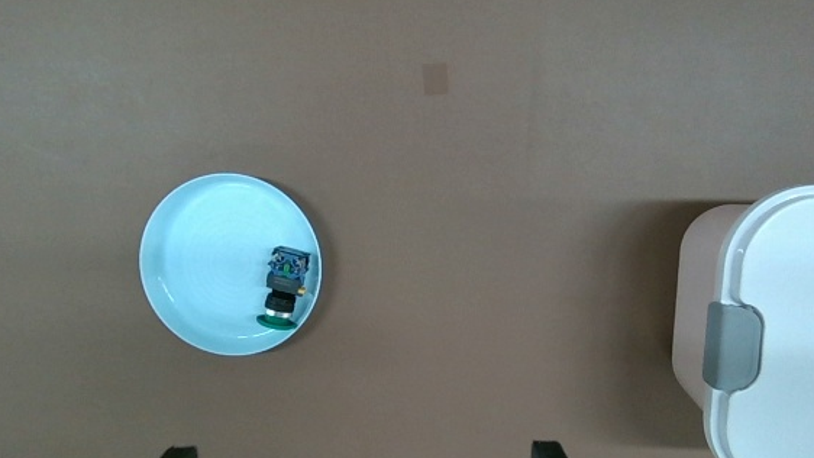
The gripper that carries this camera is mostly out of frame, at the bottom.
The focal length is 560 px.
Input: Do I correct left or right to get aligned with the light blue plate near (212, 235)?
(a) right (b) left
Output: (b) left
